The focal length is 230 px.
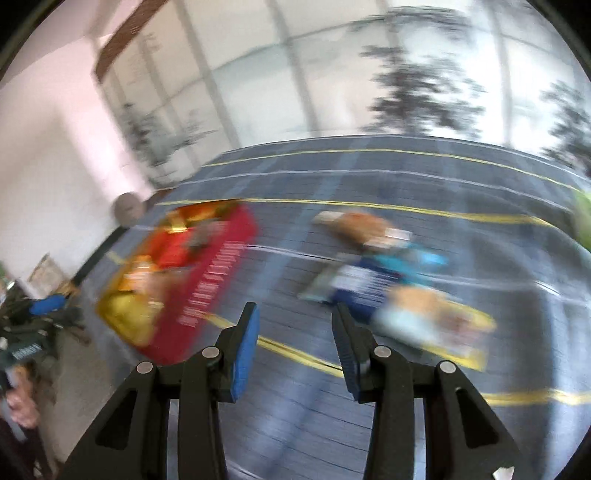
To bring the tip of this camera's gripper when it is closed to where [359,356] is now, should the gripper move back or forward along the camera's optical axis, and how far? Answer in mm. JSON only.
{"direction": "back", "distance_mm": 56}

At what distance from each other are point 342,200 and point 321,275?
7.13 inches

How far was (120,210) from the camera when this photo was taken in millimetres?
2588

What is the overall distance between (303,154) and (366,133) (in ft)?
2.085

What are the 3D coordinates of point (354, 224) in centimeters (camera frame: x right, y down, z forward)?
(9.5, -4.1, 35.1)

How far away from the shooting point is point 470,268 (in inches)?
9.06

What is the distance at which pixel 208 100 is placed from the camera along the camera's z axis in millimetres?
1238

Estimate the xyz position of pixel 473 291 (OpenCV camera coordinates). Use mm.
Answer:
(215, 48, 207)

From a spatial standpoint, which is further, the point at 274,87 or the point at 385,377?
the point at 274,87

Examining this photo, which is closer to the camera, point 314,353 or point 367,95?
point 314,353

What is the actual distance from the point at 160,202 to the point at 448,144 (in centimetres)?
100.9

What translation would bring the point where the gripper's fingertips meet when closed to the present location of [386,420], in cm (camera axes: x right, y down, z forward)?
(2.3, 0.9, -8.5)

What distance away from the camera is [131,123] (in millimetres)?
1642

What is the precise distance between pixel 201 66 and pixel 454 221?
1.642 m

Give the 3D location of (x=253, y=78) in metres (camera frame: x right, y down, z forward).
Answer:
(-0.238, -1.017, 1.047)

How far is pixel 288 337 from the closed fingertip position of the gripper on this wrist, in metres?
0.129

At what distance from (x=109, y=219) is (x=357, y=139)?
3.509m

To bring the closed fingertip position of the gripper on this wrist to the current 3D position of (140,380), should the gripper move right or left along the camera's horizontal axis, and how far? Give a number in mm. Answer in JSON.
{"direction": "left", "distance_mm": 55}

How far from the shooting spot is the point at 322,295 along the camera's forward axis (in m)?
0.272

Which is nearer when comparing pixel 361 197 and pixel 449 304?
pixel 449 304

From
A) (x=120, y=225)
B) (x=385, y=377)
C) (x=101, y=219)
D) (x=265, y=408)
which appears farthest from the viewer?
(x=120, y=225)

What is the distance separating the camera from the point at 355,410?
0.540 feet

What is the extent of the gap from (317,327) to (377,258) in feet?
0.402

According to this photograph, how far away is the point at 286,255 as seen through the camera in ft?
1.129

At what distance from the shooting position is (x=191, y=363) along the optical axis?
69 mm

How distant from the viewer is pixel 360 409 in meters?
0.165

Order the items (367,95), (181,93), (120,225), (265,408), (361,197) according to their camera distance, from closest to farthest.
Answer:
(265,408), (361,197), (367,95), (181,93), (120,225)
